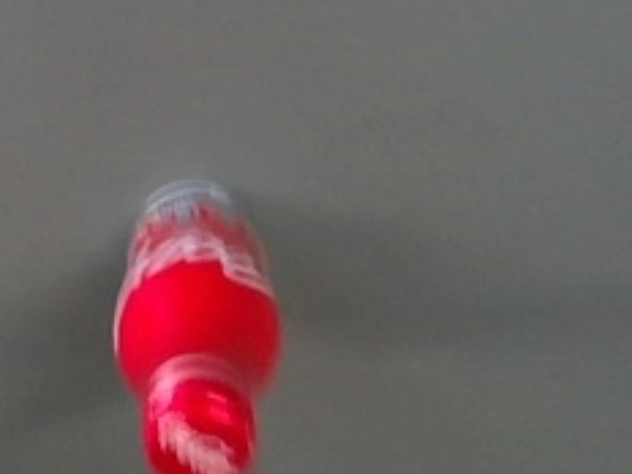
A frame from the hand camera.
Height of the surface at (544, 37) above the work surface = 0.0 cm
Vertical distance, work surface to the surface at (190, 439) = 17.5 cm
